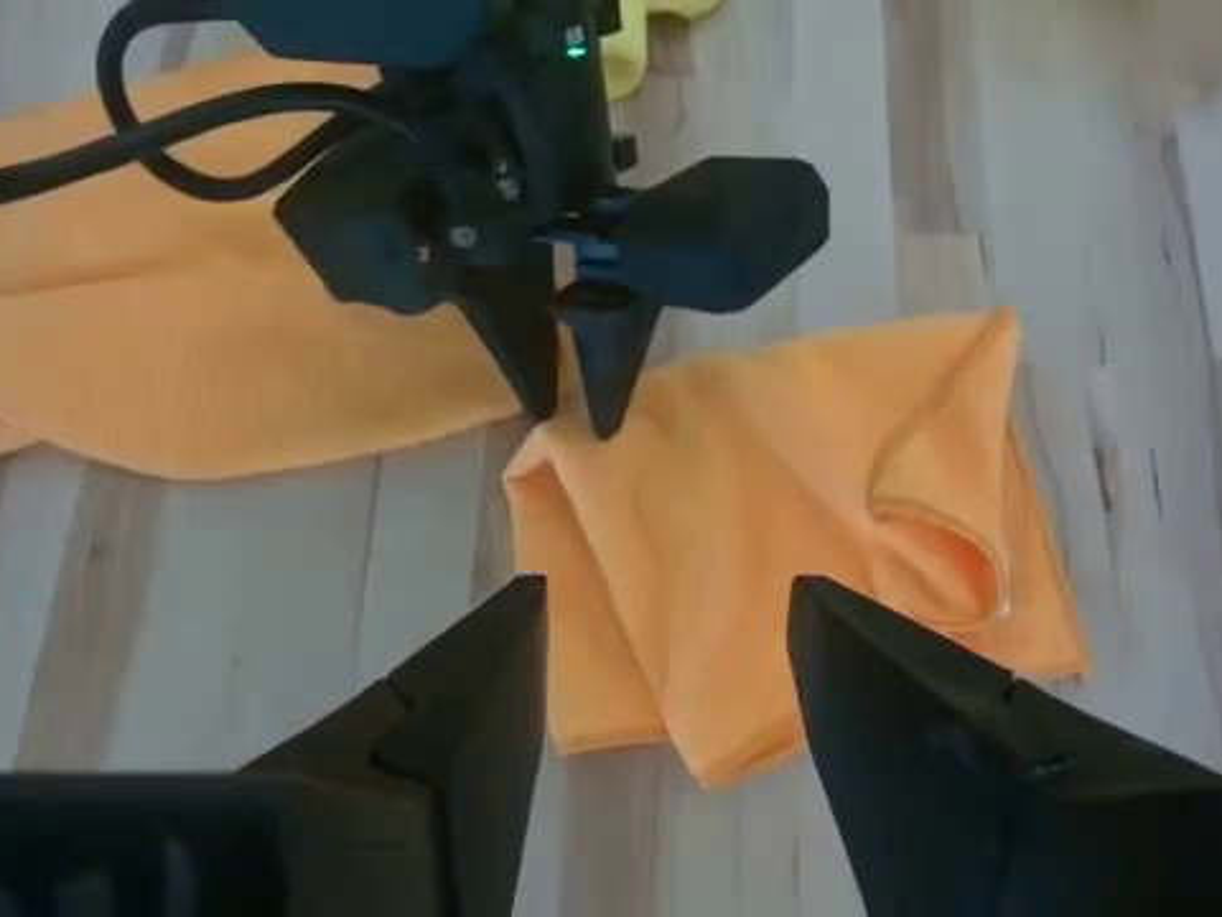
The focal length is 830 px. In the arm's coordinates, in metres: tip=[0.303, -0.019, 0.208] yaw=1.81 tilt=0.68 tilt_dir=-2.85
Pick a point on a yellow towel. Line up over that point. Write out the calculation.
Yellow towel: at (105, 319)
Where the gripper would land: (643, 688)
Offset right in the image ≈ -0.228 m
Offset up in the image ≈ 0.151 m
Image right, in the arm's axes = (cos(yaw), sin(yaw)) = (cos(1.81), sin(1.81)) = (-0.237, 0.972)
Image up, in the arm's axes = (-sin(yaw), cos(yaw)) = (-0.972, -0.237)
Move = offset right × image right + offset up × image up = -0.228 × (-0.237, 0.972) + 0.151 × (-0.972, -0.237) = (-0.093, -0.257) m
Target = tip + move = (0.303, -0.019) + (-0.093, -0.257) = (0.210, -0.276) m
Length of the move = √((-0.093)² + (-0.257)²) = 0.273 m
Already lined up (within 0.02 m)? 0.273 ≥ 0.02, so no
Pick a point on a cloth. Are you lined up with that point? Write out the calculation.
Cloth: at (818, 457)
Where the gripper would land: (643, 688)
Offset right in the image ≈ 0.072 m
Offset up in the image ≈ 0.089 m
Image right, in the arm's axes = (cos(yaw), sin(yaw)) = (cos(1.81), sin(1.81)) = (-0.237, 0.972)
Image up, in the arm's axes = (-sin(yaw), cos(yaw)) = (-0.972, -0.237)
Move = offset right × image right + offset up × image up = 0.072 × (-0.237, 0.972) + 0.089 × (-0.972, -0.237) = (-0.104, 0.049) m
Target = tip + move = (0.303, -0.019) + (-0.104, 0.049) = (0.199, 0.030) m
Length of the move = √((-0.104)² + 0.049²) = 0.115 m
Lined up (within 0.02 m)? 0.115 ≥ 0.02, so no
